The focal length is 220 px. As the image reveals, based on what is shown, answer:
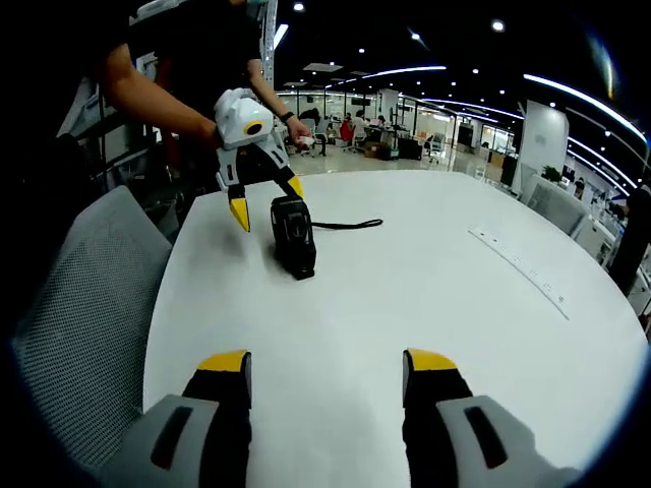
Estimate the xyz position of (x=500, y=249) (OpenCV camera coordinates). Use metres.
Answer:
(0.353, -0.004, 0.337)

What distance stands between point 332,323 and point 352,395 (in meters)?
0.082

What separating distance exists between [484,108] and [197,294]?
735.1cm

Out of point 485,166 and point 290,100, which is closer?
point 485,166

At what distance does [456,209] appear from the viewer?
0.480 m

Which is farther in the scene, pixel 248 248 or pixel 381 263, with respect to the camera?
pixel 248 248

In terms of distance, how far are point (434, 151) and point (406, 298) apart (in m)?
5.641

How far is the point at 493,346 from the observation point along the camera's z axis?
0.582 ft

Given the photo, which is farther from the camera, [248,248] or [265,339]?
[248,248]

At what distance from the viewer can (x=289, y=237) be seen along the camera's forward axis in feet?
0.845

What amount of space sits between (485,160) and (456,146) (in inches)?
37.38

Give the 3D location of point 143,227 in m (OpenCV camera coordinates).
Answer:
(-0.325, -0.042, 0.273)

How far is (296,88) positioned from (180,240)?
6.668m

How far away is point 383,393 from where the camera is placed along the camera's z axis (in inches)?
6.07

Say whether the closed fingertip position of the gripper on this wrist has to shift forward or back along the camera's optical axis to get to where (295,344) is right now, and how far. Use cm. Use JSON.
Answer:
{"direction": "forward", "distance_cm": 7.2}

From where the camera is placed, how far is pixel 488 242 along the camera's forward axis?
0.358 m

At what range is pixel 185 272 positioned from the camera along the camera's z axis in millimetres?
275

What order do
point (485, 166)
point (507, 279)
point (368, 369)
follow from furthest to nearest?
1. point (485, 166)
2. point (507, 279)
3. point (368, 369)

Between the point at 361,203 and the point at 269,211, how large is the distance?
0.205 meters

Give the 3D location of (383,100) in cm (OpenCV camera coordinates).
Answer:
(154.6, -422.9, 478.4)

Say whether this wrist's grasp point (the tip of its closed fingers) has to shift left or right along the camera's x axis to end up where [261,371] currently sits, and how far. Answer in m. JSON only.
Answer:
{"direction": "left", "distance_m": 0.066}

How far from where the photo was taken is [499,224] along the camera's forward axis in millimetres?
436

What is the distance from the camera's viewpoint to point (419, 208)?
1.535 ft

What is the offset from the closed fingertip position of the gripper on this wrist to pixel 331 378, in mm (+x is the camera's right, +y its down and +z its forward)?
(-2, 52, 43)

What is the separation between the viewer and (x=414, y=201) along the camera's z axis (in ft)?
1.644

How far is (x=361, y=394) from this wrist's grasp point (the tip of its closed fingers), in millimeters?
73

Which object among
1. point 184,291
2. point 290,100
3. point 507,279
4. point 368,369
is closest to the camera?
point 368,369
